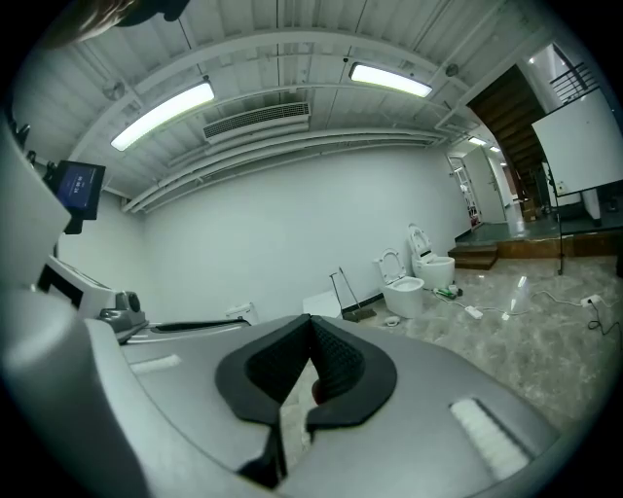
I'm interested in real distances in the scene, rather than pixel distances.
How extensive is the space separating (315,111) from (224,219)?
1.90 meters

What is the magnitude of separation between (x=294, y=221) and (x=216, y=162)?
1.24 metres

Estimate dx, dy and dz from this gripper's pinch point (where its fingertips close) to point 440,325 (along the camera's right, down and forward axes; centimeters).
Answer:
(123.6, 73.1, 93.9)

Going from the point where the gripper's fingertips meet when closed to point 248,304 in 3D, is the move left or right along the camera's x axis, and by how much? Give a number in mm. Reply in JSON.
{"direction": "left", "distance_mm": 783}

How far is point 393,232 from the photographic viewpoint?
204.3 cm

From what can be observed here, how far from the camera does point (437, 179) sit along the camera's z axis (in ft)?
7.45

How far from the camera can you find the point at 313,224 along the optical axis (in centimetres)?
188.4

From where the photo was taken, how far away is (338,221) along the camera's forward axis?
193.3cm

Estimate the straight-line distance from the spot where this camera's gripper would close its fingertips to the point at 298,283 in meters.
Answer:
1.78

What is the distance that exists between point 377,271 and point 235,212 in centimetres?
193.6

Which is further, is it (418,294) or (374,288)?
(374,288)

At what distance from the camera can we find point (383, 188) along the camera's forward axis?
2.06 metres

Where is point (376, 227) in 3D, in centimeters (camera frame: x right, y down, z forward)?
(90.8, -24.6, 200.7)

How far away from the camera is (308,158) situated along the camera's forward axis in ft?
6.13

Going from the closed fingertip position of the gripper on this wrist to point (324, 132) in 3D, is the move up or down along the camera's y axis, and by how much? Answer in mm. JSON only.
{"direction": "up", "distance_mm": 1419}

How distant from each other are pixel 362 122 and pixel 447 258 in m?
2.38

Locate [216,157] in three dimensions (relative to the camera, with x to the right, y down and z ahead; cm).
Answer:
(-116.9, -106.0, 144.6)

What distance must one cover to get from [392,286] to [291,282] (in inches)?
48.51

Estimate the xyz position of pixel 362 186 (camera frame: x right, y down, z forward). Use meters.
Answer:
(0.726, -0.849, 2.011)

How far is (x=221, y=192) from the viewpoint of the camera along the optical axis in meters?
1.65

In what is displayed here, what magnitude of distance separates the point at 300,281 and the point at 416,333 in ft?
4.61

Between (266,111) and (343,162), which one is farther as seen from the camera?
(343,162)

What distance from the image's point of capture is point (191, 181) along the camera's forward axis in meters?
1.50

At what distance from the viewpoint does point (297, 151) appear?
1.79m
